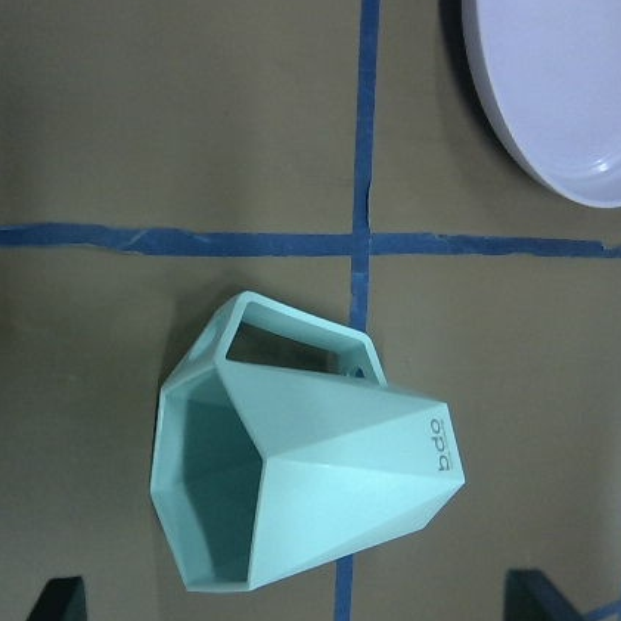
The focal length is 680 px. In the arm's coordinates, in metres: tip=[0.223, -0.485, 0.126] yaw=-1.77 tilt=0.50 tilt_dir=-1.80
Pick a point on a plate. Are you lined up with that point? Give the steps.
Plate: pixel (590, 74)
Spot straight below the gripper: (121, 457)
Error right in the picture ≈ 0.266 m
Error up in the picture ≈ 0.171 m
Picture right, in the arm's axes = (cos(yaw), sin(yaw)) = (cos(-1.77), sin(-1.77)) = (-0.198, -0.980)
Picture up, in the arm's axes = (-sin(yaw), cos(yaw)) = (0.980, -0.198)
Move = error right × picture right + error up × picture up = 0.266 × (-0.198, -0.980) + 0.171 × (0.980, -0.198) = (0.115, -0.295) m
Goal = tip + move = (0.223, -0.485) + (0.115, -0.295) = (0.338, -0.780) m
Length of the move = √(0.115² + (-0.295)²) = 0.317 m
Lined up (within 0.02 m)? 0.317 ≥ 0.02, so no
